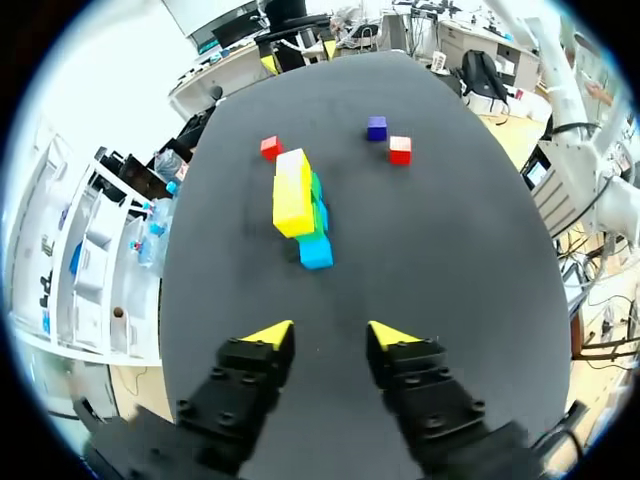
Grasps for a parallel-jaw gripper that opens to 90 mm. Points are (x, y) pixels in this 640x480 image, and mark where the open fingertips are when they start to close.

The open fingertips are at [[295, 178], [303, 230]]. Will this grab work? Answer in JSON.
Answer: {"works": false, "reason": "too_narrow"}

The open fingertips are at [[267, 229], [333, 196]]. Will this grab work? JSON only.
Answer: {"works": true}

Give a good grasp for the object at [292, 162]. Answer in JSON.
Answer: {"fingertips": [[271, 217], [328, 186]]}

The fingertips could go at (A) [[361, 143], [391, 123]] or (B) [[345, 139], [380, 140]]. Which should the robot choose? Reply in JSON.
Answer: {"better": "A", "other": "finger_hits_object"}

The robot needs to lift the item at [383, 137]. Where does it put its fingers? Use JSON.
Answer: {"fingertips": [[363, 132], [392, 132]]}

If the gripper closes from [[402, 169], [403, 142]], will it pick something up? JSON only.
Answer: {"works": true}

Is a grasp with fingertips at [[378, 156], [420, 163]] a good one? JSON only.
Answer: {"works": true}

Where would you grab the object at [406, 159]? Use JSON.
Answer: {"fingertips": [[382, 153], [416, 156]]}

